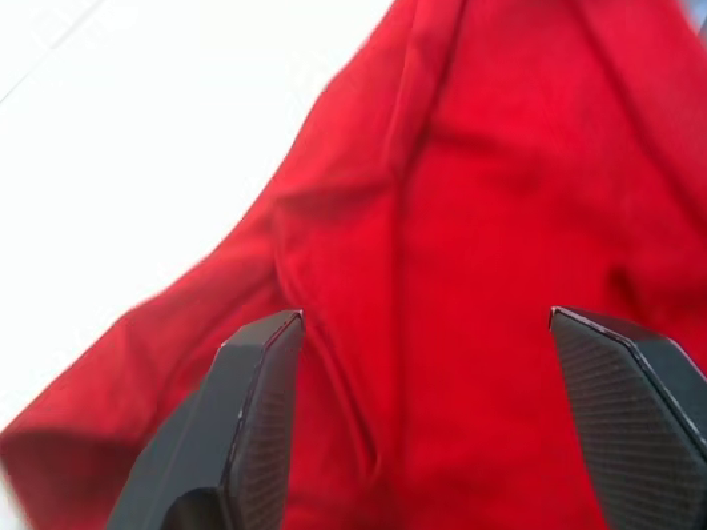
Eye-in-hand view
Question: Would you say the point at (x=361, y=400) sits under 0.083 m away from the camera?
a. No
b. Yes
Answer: a

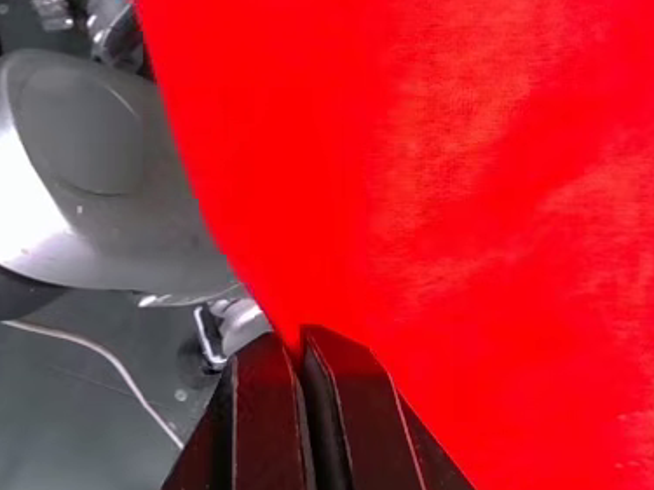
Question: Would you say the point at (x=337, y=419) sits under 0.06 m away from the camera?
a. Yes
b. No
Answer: b

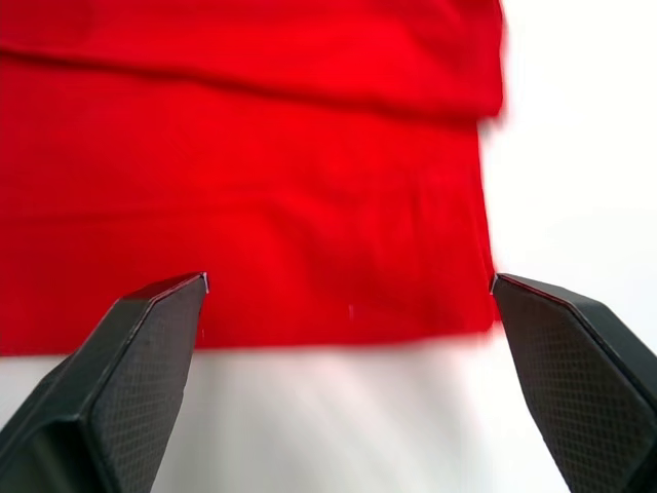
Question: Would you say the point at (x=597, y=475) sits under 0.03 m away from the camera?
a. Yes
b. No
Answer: b

